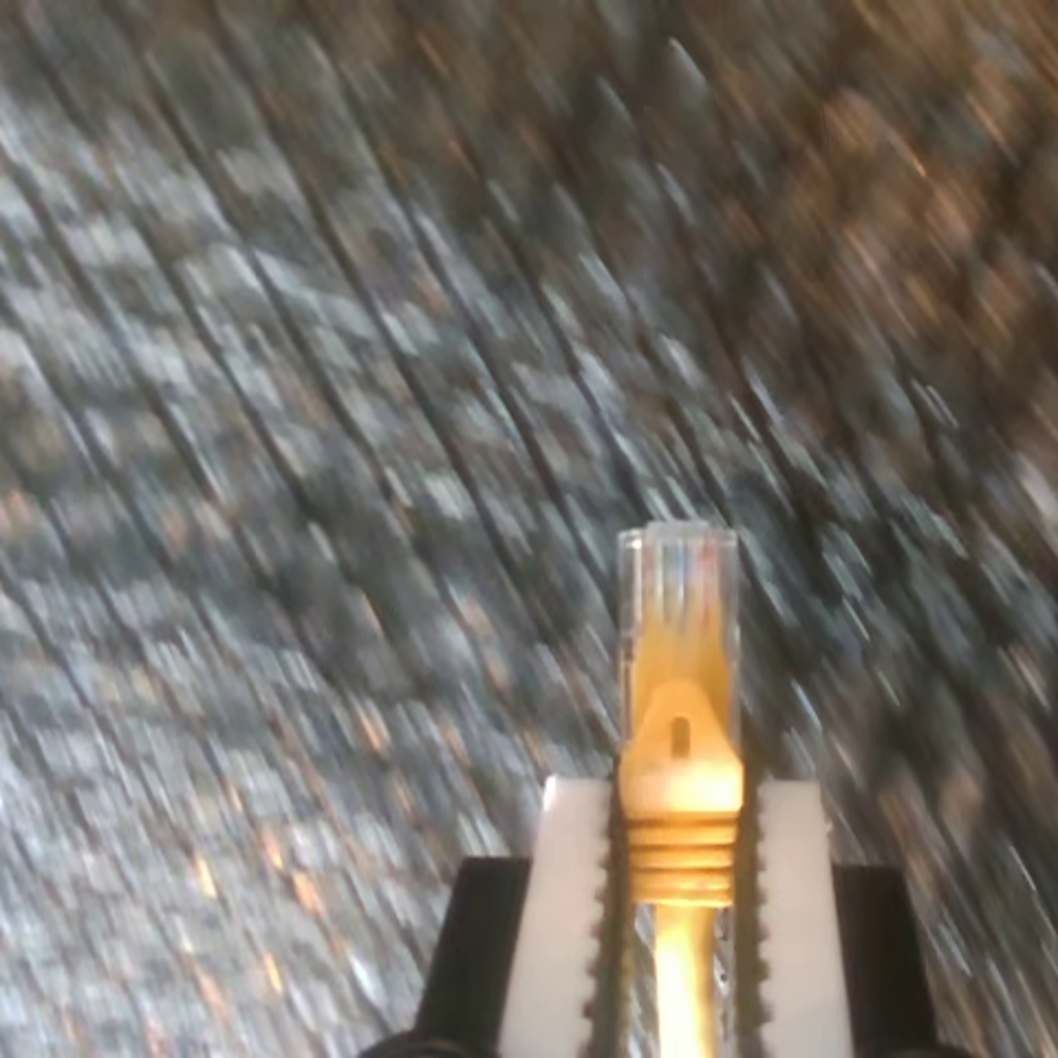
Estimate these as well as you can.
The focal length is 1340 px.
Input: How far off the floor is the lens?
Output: The camera is at 15.5 cm.
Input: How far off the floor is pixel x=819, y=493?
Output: It's 0.0 cm up.
